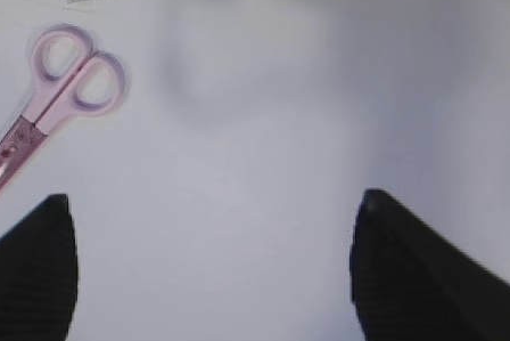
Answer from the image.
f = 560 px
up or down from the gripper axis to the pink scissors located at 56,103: Down
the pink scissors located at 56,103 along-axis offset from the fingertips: 17.2 cm
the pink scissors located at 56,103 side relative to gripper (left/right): Left
